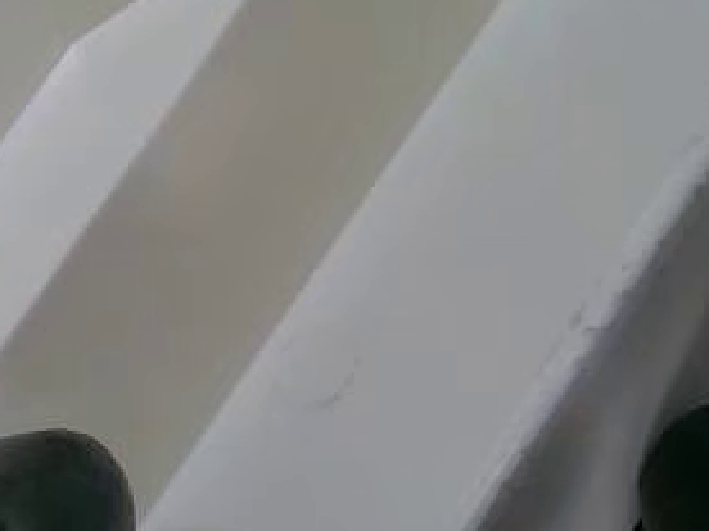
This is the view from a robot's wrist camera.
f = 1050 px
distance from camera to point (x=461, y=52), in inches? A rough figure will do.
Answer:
That's 5 inches.
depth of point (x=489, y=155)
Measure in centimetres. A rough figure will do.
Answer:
That's 12 centimetres.
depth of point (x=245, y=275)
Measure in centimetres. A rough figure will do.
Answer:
Looks like 13 centimetres.
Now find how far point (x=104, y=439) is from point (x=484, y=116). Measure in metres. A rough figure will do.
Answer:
0.06 metres
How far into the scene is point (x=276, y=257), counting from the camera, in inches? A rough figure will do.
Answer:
Approximately 5 inches.
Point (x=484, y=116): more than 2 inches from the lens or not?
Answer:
yep
